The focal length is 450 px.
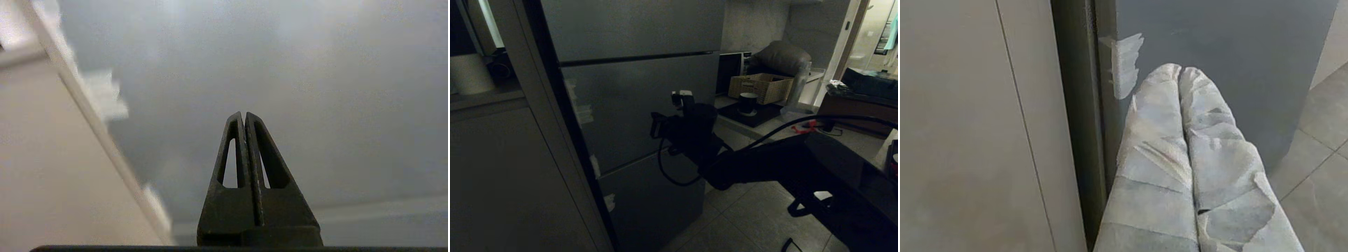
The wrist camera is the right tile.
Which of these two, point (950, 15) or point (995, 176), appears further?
point (995, 176)

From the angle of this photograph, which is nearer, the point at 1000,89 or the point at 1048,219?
the point at 1000,89

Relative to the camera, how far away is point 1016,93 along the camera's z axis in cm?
61.6

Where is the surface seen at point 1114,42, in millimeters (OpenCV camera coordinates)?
(-13, -111, 593)

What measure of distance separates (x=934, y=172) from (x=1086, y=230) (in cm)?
47.6

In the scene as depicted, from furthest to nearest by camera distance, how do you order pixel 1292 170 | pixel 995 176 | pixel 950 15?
pixel 1292 170, pixel 995 176, pixel 950 15

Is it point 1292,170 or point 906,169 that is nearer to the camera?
point 906,169

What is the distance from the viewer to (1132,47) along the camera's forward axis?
0.618 meters

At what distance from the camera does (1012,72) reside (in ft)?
1.936

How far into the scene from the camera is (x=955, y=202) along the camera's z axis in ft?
2.096

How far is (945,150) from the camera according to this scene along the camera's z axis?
1.888 feet

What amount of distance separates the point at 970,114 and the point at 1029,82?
0.092 metres

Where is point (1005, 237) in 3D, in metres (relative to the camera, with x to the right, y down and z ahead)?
(-0.197, 0.185, 0.765)

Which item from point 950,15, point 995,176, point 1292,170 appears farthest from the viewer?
point 1292,170

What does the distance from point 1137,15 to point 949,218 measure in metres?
0.383

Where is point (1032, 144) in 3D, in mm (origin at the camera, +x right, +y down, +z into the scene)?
(-139, 27, 699)

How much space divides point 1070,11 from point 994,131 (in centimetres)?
19.3

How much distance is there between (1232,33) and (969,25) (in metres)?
0.448

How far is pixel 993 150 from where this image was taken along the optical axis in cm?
64.0

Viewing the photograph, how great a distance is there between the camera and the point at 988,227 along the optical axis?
721 mm

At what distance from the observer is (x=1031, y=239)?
83.1 cm

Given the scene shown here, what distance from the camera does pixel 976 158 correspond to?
62.3 cm

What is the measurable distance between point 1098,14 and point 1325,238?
0.820 metres
